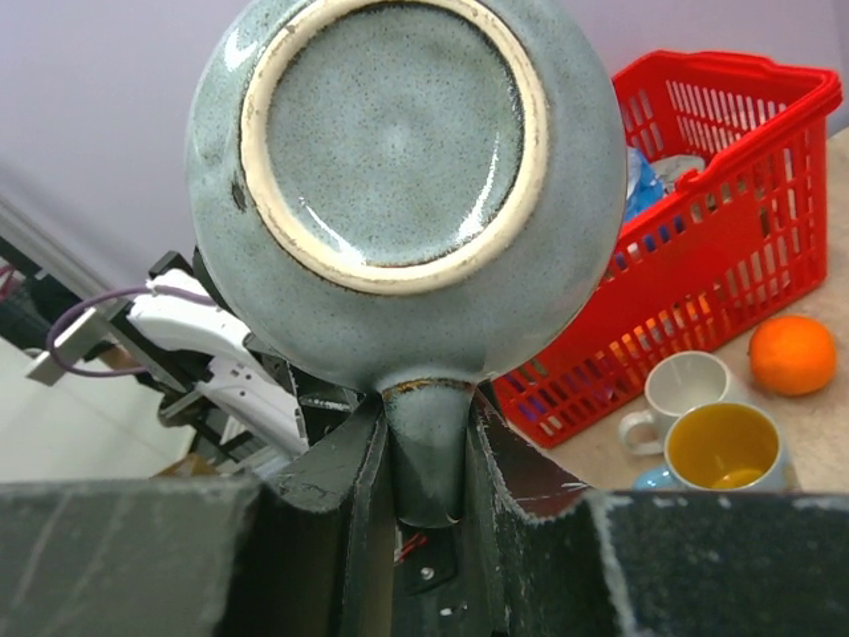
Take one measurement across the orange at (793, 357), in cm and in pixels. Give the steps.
Physical size ≈ 7.9 cm
Edge pixels: (793, 315), (793, 397)
Size in the image = 397 − 315 = 82 px
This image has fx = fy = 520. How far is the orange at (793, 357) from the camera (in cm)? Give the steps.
Distance = focal length × physical size ÷ size in the image = 520 × 7.9 ÷ 82 = 50.1 cm
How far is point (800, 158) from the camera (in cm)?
47.0
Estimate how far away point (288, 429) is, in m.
0.557
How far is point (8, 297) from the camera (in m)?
2.375
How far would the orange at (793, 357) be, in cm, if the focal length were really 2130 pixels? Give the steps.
Distance = focal length × physical size ÷ size in the image = 2130 × 7.9 ÷ 82 = 205.2 cm
